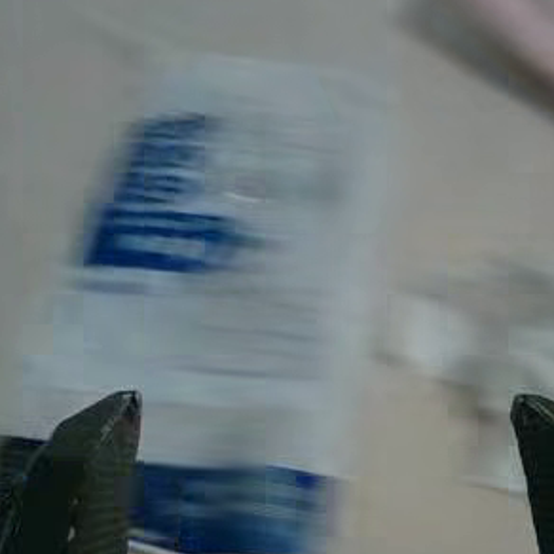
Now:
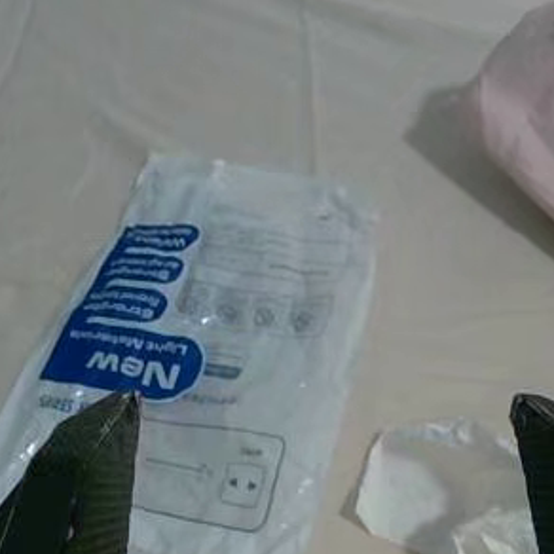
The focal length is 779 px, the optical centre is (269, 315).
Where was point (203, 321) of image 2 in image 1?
[229, 200]
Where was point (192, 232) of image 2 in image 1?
[207, 122]
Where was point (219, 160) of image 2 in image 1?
[222, 57]
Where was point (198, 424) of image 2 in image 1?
[237, 291]
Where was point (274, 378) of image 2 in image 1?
[303, 244]
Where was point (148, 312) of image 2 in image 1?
[175, 196]
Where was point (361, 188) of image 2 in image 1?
[364, 72]
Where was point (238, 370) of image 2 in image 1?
[269, 241]
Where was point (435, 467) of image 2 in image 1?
[463, 310]
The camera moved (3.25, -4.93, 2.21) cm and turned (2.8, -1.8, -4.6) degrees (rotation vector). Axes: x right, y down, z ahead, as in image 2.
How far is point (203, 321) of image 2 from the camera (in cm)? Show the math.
In image 1: (229, 200)
Lens distortion: small
Without the rotation = (229, 200) rotated by (-2.8, 1.8, 4.6) degrees = (261, 237)
Disparity in y = 237 - 321 = -84 px
Pixels from centre = 237 - 315 = -78 px
Depth = (focal length * move down - pixels from centre * move ahead) / disparity = (779 * (-4.93) - (-78) * 2.21) / (-84) = (-3840.47 - (-172.38)) / (-84) = -3668.09 / (-84) = 43.7 cm
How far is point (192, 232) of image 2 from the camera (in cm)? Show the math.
In image 1: (207, 122)
Lens distortion: small
Without the rotation = (207, 122) rotated by (-2.8, 1.8, 4.6) degrees = (246, 159)
Disparity in y = 159 - 232 = -73 px
Pixels from centre = 159 - 315 = -156 px
Depth = (focal length * move down - pixels from centre * move ahead) / disparity = (779 * (-4.93) - (-156) * 2.21) / (-73) = (-3840.47 - (-344.76)) / (-73) = -3495.71 / (-73) = 47.9 cm
